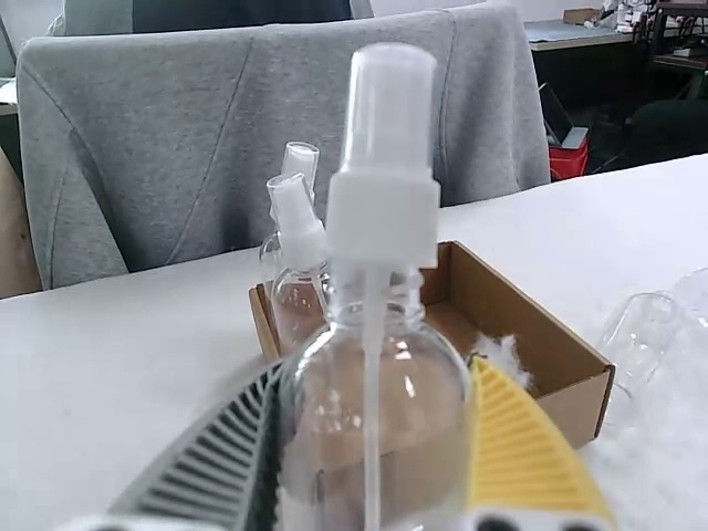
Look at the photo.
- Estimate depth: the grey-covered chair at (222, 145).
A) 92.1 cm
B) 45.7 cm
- B)
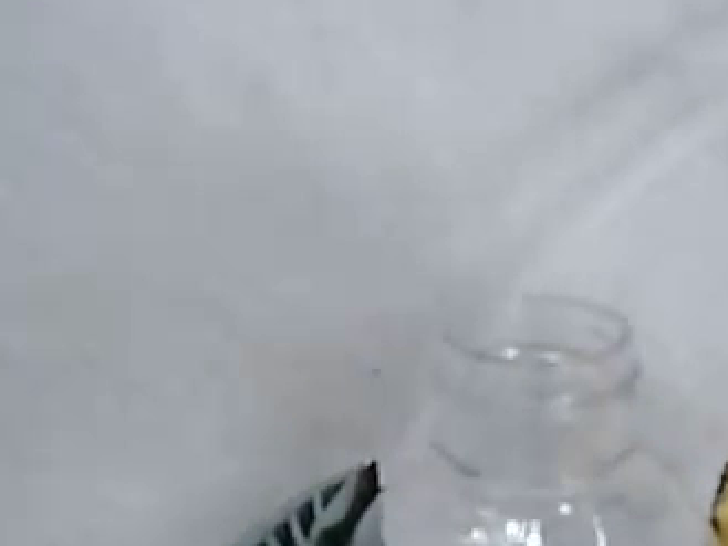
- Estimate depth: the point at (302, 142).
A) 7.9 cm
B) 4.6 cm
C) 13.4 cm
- C)
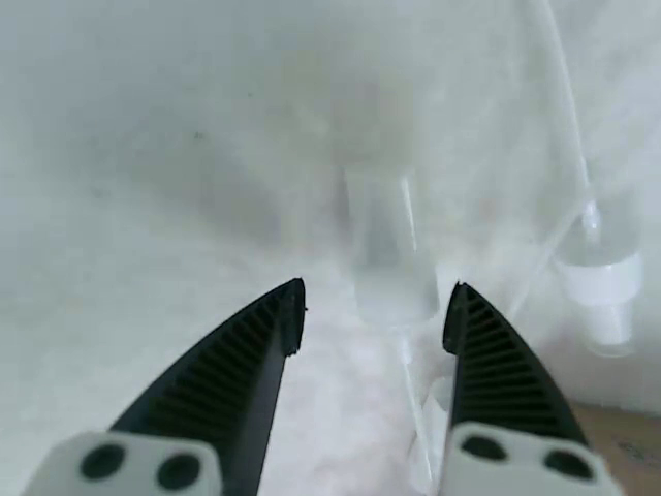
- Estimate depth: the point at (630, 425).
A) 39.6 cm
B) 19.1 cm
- B)
